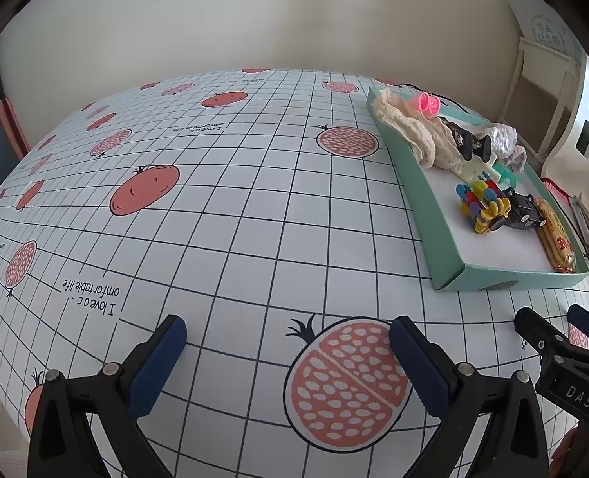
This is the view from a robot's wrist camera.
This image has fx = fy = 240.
The tray seen at (416, 184) is how far from the camera?
Options: 96.8 cm | 15.7 cm | 28.8 cm | 52.8 cm
-> 15.7 cm
The spot at pixel (344, 302) is how far from the camera?
Options: 12.3 cm | 5.8 cm
-> 12.3 cm
The white grid cloth seen at (224, 199) is how far from the camera?
Options: 35.1 cm | 17.0 cm | 72.4 cm
-> 17.0 cm
The spot at pixel (381, 187) is how far from the camera?
Options: 34.3 cm | 18.3 cm
-> 18.3 cm
The spot at pixel (342, 450) is how far from the camera?
Options: 3.5 cm | 7.5 cm
-> 7.5 cm
The spot at pixel (241, 231) is how far from the camera?
Options: 57.1 cm | 29.4 cm | 15.1 cm
-> 15.1 cm
I want to know how far the spot at pixel (107, 211) is from the camera.
Options: 16.5 cm | 7.8 cm
-> 16.5 cm
So how far away from us is the spot at pixel (472, 160) in this picture?
Options: 35.4 cm | 17.4 cm
-> 17.4 cm
